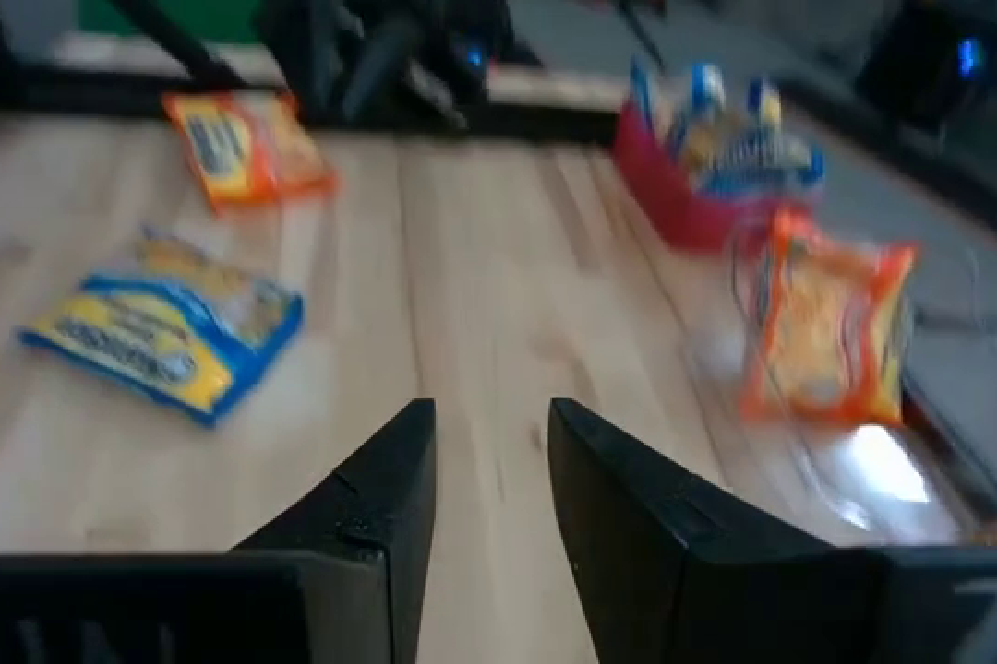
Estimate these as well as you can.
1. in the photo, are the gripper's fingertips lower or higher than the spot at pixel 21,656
higher
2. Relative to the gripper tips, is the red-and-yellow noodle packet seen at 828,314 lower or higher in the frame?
higher
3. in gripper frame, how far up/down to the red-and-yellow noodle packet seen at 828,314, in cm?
down: 7.4 cm
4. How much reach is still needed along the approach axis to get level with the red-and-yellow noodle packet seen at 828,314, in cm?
27.8 cm
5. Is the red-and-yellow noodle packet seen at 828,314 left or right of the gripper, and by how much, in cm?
right: 23.9 cm
